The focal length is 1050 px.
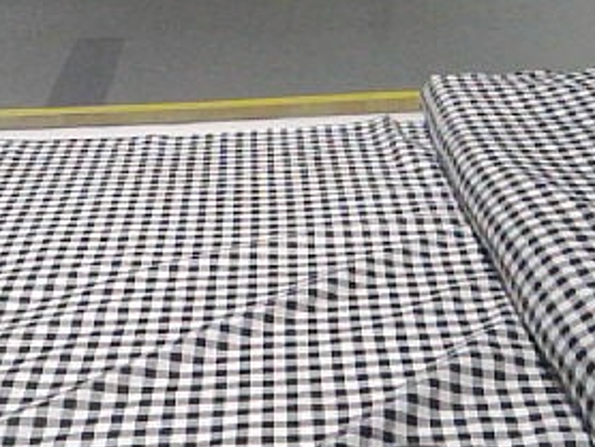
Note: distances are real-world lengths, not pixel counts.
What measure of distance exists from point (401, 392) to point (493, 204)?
29.8cm

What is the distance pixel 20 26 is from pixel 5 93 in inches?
30.69

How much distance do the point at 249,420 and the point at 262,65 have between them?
2.720 meters

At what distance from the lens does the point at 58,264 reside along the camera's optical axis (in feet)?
3.835

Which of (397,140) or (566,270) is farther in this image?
(397,140)

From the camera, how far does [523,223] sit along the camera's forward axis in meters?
1.039

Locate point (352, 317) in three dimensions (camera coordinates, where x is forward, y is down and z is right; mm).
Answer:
(1023, 92, 54)

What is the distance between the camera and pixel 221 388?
934mm

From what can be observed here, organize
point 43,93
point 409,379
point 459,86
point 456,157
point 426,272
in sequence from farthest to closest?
point 43,93, point 459,86, point 456,157, point 426,272, point 409,379

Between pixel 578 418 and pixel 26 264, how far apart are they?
2.050ft

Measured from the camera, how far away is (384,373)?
0.936 meters

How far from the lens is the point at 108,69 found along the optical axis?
3.548 meters

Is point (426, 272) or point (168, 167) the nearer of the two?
point (426, 272)

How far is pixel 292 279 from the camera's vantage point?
110.0 cm

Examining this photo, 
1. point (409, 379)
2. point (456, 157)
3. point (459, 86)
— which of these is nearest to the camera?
point (409, 379)

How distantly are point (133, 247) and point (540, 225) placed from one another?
0.454 meters

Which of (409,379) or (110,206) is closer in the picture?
(409,379)

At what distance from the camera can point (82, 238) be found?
1227 mm

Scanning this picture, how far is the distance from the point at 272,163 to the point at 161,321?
1.322ft

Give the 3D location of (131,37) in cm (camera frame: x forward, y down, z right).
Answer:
(387.8, -66.5, -58.7)

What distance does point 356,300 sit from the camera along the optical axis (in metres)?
1.053

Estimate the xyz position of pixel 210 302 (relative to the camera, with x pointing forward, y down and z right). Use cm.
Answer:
(106.9, 8.0, -8.6)

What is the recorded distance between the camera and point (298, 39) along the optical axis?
3756 mm
